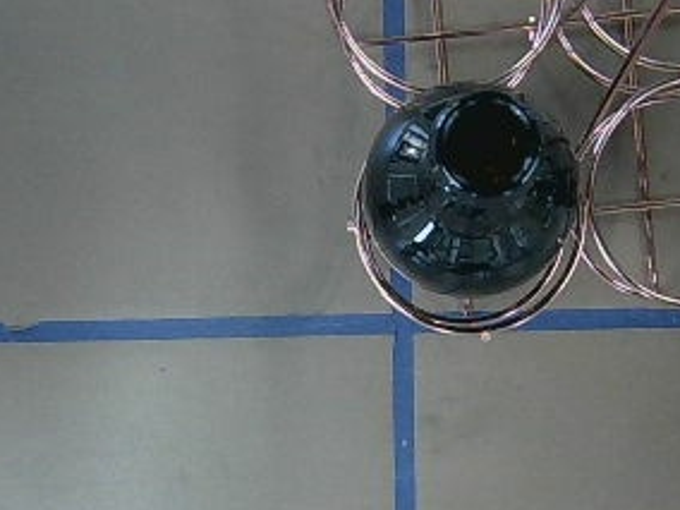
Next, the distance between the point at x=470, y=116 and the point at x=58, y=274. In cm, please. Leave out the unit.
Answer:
32.1
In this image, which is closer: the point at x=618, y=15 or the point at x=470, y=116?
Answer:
point at x=470, y=116
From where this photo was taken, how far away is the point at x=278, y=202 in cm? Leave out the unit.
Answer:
53.1
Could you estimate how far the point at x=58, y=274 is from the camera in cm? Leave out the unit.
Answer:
54.0
